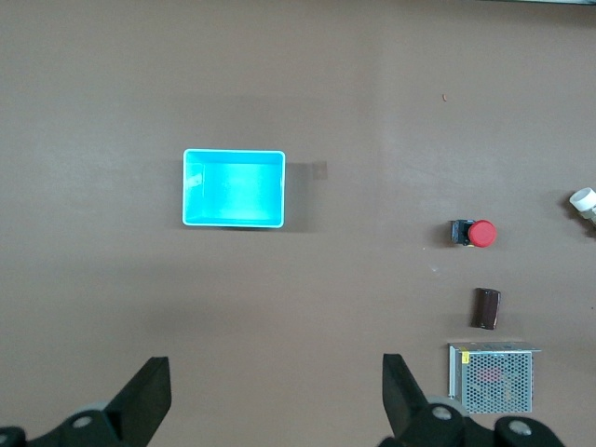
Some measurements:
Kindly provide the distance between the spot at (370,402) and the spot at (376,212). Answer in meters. It comes to 0.311 m.
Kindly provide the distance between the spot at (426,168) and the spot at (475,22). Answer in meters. It comes to 0.239 m.
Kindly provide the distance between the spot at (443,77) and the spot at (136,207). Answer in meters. It comes to 0.530 m.
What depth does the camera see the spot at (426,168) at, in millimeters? It's 572 mm away.
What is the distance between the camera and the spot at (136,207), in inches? It's roughly 22.7 in from the lens.
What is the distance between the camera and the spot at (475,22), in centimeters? I'd say 56.2 cm.
